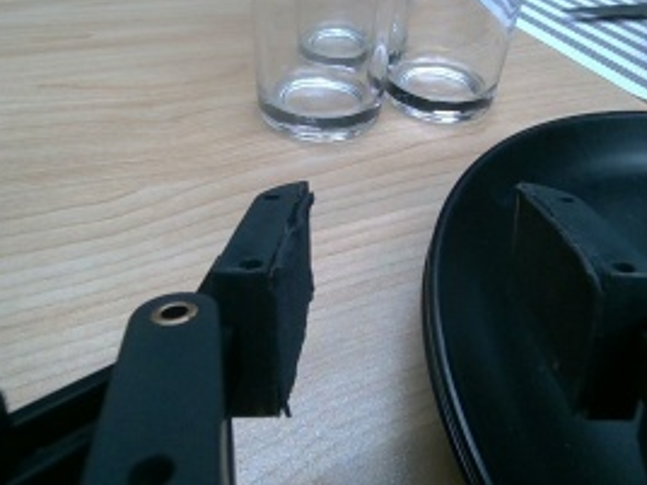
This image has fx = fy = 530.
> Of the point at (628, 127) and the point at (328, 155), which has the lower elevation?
The point at (328, 155)
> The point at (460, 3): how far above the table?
2.3 inches
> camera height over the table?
5.0 inches
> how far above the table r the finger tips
2.0 inches
